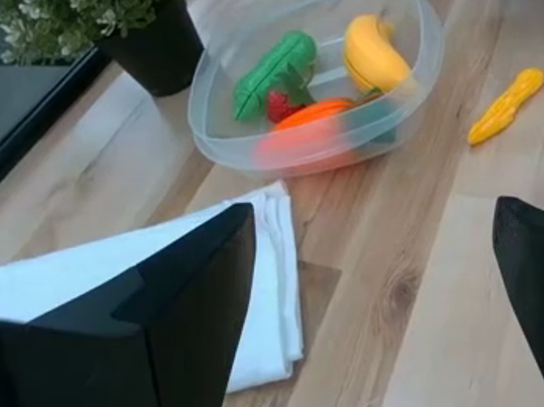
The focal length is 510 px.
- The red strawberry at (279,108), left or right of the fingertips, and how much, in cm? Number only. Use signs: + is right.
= -4.2
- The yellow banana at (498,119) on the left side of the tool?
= nope
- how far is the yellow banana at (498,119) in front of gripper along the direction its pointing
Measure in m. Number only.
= 0.195
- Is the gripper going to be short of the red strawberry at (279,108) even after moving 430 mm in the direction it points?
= nope
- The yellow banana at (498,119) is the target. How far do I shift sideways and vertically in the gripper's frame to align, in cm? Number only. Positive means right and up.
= (9.4, -4.0)
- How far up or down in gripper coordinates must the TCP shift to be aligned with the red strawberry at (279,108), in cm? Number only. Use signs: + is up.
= -4.7
